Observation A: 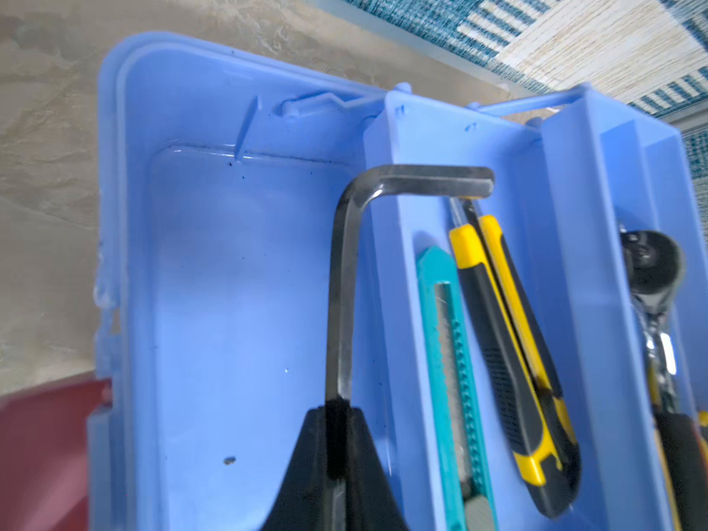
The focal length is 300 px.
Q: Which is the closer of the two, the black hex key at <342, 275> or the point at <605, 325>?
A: black hex key at <342, 275>
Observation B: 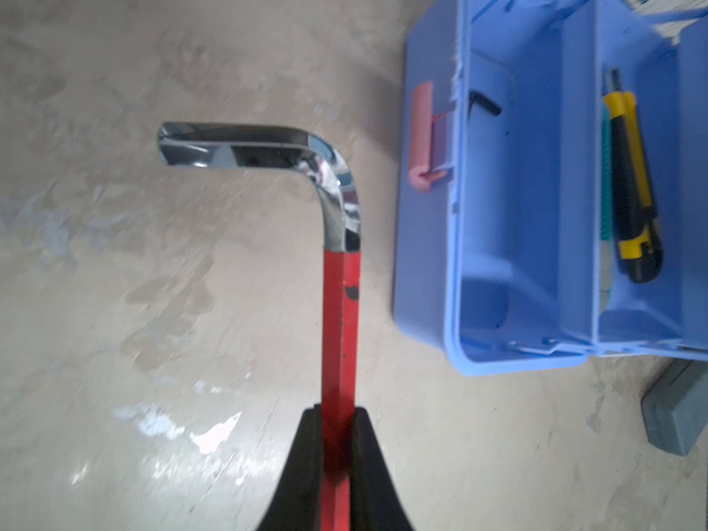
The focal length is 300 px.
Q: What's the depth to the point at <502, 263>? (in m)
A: 0.307
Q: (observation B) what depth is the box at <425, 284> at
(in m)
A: 0.211
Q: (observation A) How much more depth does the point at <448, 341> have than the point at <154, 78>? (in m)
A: 0.038
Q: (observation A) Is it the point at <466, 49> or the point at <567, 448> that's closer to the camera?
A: point at <567, 448>
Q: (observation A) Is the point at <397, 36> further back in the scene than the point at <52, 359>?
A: yes
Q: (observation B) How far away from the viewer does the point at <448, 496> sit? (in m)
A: 0.278
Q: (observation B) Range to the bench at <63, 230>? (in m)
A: 0.156
